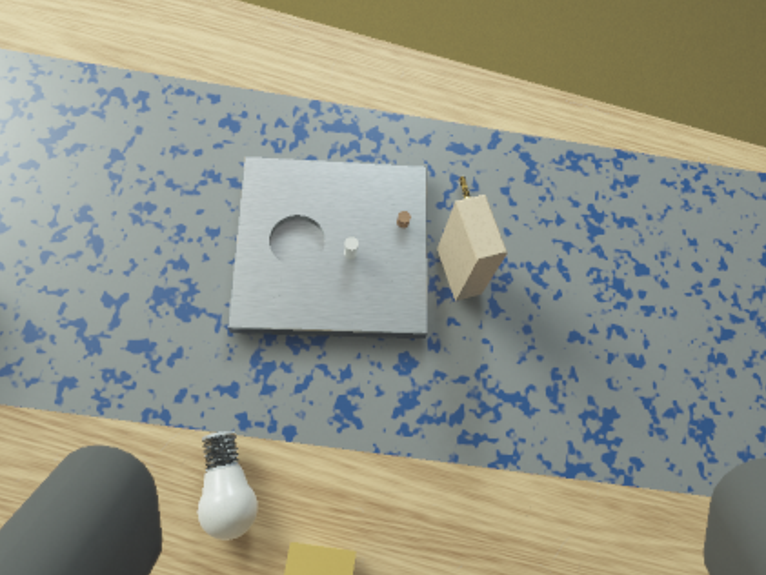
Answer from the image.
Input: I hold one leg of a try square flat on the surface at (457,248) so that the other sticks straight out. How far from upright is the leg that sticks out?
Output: Roughly 90 deg
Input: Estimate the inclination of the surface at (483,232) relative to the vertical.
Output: Roughly 90 deg
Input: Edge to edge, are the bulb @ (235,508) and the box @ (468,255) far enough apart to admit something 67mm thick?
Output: Yes
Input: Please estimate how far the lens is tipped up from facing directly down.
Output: Roughly 20 deg
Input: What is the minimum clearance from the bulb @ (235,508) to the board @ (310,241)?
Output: Roughly 53mm
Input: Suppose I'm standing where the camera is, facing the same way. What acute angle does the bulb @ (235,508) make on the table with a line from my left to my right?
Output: Roughly 78 deg
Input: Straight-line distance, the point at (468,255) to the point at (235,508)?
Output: Roughly 161mm
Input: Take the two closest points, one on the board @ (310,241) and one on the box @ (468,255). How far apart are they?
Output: Roughly 7mm
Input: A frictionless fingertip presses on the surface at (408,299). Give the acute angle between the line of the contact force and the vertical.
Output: Roughly 0 deg
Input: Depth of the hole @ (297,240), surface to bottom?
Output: Roughly 6mm
